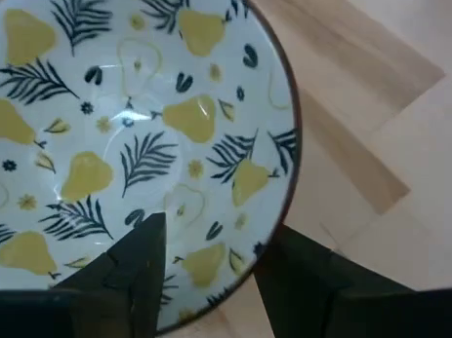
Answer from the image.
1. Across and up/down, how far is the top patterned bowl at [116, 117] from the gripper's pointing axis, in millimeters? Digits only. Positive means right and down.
[-38, -32]
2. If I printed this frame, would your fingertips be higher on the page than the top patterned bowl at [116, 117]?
no
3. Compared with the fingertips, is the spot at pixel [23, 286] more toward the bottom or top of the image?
bottom
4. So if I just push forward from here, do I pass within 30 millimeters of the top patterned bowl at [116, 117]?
no
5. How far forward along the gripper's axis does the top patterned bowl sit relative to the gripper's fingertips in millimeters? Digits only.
41
